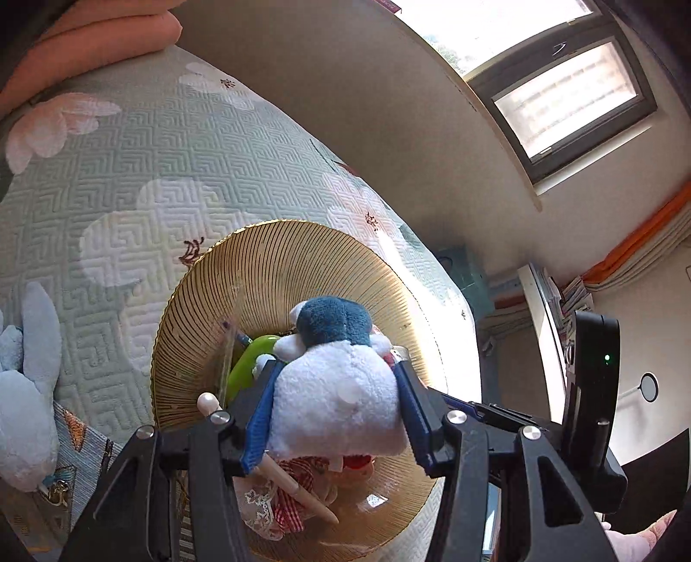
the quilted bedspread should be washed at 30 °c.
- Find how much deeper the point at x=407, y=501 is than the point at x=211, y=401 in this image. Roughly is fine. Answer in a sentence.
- My estimate is 67 mm.
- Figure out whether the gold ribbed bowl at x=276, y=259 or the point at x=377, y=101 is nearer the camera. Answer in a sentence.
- The gold ribbed bowl at x=276, y=259 is closer to the camera.
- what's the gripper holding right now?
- a white plush toy
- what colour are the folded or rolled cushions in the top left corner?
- orange-pink
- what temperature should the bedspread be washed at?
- 30 °c
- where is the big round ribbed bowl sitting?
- the bowl is on the floral quilted bedspread.
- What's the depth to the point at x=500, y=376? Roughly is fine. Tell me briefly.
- Looks like 1497 mm.
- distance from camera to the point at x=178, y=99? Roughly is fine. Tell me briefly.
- Somewhere near 254 mm.
